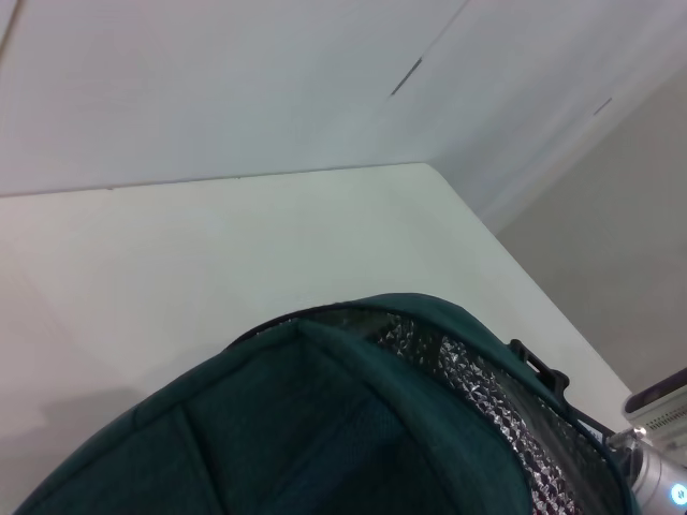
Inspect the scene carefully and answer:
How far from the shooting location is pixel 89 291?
408mm

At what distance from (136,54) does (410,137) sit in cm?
42.5

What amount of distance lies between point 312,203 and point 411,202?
179 mm

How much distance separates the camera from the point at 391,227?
0.703 meters

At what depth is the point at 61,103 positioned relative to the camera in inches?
14.81

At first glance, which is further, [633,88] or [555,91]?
[633,88]

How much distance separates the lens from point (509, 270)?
2.693 feet

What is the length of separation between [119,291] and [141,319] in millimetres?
24

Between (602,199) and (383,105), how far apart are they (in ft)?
3.561

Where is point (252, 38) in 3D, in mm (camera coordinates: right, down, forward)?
(-55, -145, 429)

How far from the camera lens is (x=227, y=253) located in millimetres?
510

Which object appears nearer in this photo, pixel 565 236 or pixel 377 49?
pixel 377 49

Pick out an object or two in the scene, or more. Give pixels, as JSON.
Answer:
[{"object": "bag", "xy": [322, 429]}]

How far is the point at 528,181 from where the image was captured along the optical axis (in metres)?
1.396

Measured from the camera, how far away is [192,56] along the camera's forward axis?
0.409m

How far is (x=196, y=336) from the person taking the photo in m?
0.438

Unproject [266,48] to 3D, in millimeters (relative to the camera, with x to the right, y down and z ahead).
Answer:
(-48, -145, 448)

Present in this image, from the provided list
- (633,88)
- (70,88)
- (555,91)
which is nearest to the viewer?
(70,88)
